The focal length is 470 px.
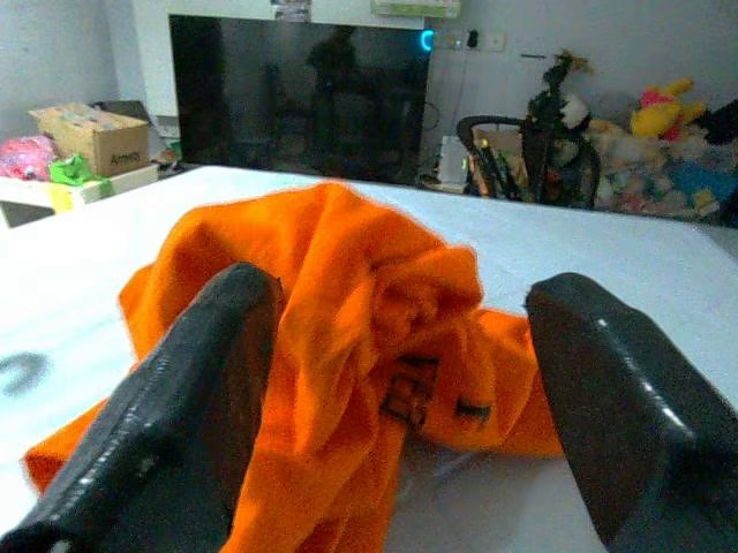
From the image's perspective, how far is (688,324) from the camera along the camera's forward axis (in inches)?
15.80

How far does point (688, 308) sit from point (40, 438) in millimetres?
504

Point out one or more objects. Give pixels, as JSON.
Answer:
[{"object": "crumpled cloth", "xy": [345, 347]}]

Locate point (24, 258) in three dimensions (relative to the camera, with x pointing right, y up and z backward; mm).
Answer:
(-308, 11, -417)

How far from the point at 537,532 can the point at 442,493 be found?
0.04 metres

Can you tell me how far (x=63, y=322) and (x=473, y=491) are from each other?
294 millimetres

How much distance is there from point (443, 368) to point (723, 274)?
19.10 inches

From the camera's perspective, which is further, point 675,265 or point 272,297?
point 675,265

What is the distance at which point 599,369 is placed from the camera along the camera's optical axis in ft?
0.23

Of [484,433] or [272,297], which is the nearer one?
[272,297]

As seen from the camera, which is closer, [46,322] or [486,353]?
[486,353]

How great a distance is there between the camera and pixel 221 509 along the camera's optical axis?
0.07m

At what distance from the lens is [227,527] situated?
0.232 feet

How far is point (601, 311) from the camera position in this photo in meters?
0.08

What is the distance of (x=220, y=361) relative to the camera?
0.07m

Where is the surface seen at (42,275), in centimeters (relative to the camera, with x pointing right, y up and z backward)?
(-27.3, -0.4, -38.9)

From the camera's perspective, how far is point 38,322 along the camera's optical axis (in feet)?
1.07

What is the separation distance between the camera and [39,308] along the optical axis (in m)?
0.34
